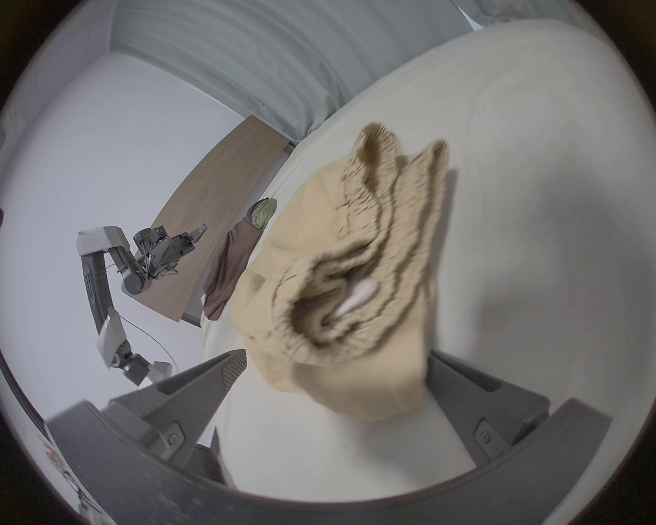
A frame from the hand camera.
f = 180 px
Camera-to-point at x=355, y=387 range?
8.3 cm
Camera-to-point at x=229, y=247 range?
55.1 cm
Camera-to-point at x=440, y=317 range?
7.4 cm
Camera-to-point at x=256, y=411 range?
13.8 cm
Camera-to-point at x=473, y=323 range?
6.1 cm
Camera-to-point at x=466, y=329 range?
6.2 cm
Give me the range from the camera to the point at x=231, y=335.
29.6 cm
